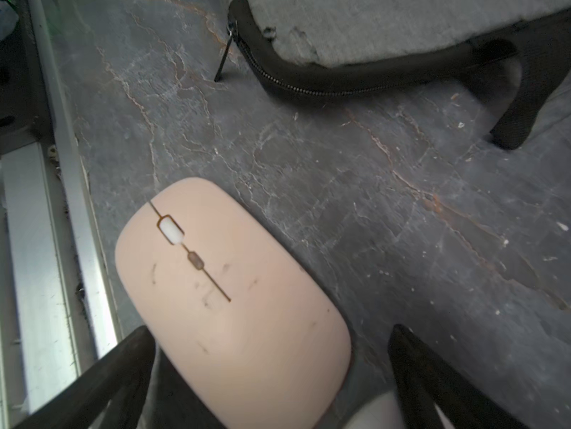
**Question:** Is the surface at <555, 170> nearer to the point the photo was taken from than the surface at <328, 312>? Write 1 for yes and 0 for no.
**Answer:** 0

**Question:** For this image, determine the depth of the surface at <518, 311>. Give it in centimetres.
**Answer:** approximately 11.9cm

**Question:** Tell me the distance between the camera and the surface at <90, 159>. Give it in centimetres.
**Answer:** approximately 13.2cm

